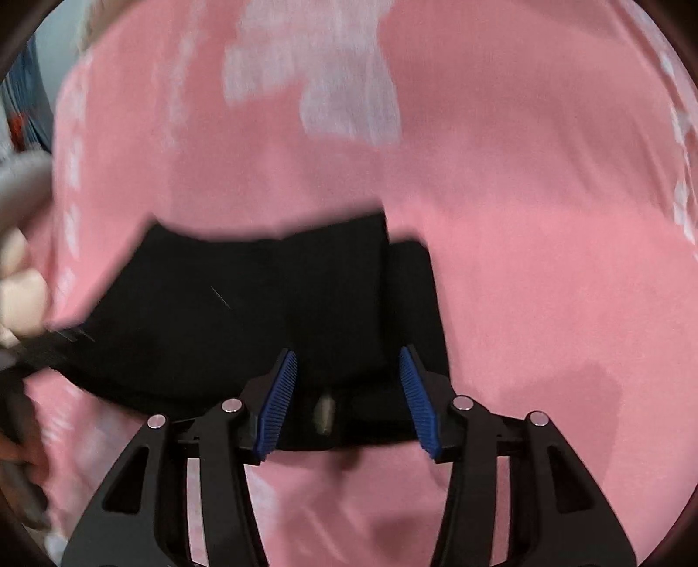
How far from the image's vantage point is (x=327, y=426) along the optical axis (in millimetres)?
123

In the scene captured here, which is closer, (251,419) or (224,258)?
(251,419)

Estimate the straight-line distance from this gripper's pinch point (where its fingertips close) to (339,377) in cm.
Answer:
1.3

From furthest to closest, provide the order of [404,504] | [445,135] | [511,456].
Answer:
[445,135] > [404,504] > [511,456]

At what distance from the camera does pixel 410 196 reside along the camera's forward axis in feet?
0.81

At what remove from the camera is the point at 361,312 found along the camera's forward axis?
150mm

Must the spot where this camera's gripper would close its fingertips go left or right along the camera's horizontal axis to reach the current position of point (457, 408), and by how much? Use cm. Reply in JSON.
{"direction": "right", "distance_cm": 3.3}

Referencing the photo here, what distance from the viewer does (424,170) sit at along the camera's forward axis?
240 millimetres

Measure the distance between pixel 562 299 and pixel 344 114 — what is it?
253mm

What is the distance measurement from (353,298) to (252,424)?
98 mm

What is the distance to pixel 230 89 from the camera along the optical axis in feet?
0.77

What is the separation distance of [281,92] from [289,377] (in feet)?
0.92

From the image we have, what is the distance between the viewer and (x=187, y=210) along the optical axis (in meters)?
0.30

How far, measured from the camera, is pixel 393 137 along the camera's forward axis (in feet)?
0.77

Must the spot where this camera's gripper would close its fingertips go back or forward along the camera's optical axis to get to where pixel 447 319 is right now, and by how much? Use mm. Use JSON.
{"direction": "forward", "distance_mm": 32}

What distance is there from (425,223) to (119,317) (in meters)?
0.30

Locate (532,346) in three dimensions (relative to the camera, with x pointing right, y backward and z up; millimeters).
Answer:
(110, -129, -37)

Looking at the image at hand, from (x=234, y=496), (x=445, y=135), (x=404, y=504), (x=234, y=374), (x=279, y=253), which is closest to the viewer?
(x=234, y=496)

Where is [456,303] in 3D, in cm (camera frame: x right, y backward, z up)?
(7.2, -16.7, -1.3)

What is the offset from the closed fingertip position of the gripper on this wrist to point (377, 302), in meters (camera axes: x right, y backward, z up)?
(0.016, -0.023, 0.026)

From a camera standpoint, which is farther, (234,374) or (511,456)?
(234,374)

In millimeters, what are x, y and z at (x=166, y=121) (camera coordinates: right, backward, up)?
(-246, -253, 222)

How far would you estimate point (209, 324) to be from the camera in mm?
172

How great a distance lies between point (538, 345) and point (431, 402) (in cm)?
9.9

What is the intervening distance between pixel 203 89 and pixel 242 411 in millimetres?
359

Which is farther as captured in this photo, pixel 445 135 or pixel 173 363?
pixel 445 135

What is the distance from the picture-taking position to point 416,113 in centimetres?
22.0
